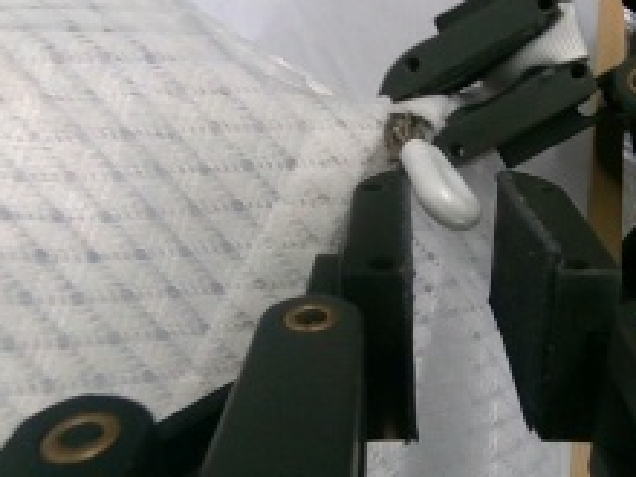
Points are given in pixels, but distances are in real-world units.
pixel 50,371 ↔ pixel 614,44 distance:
23.7 cm
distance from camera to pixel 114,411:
6.1 cm
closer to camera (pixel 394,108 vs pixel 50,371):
Pixel 50,371
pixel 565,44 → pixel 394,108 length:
4.1 cm
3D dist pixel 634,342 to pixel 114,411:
5.2 cm
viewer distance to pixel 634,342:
6.2 cm
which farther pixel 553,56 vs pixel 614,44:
Pixel 614,44
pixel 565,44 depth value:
13.4 cm
